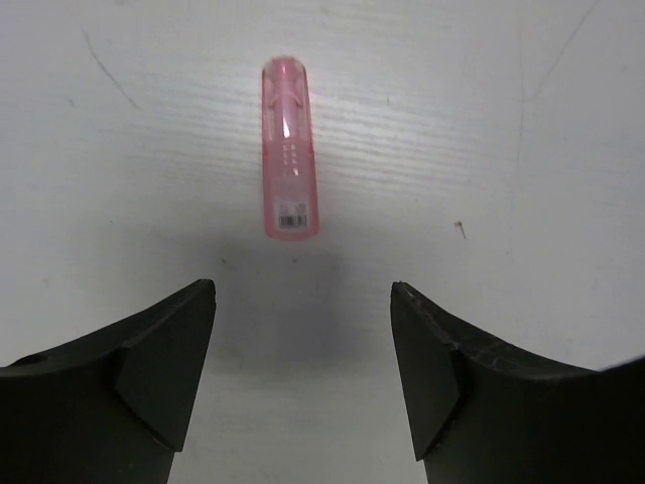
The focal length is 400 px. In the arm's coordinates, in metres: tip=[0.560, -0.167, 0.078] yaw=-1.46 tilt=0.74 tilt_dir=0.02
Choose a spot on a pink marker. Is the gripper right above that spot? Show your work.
Pink marker: at (287, 143)
Spot straight below the gripper: (296, 259)
Gap right in the image ≈ -0.004 m
Gap up in the image ≈ 0.060 m
Image right, in the arm's axes = (cos(yaw), sin(yaw)) = (cos(-1.46), sin(-1.46)) = (0.111, -0.994)
Image up, in the arm's axes = (-sin(yaw), cos(yaw)) = (0.994, 0.111)
Move = gap right · image right + gap up · image up = -0.004 · (0.111, -0.994) + 0.060 · (0.994, 0.111) = (0.059, 0.011) m
New position = tip + move = (0.560, -0.167) + (0.059, 0.011) = (0.619, -0.156) m
Length of the move = √(0.059² + 0.011²) = 0.060 m
Lined up (within 0.02 m)? 0.060 ≥ 0.02, so no
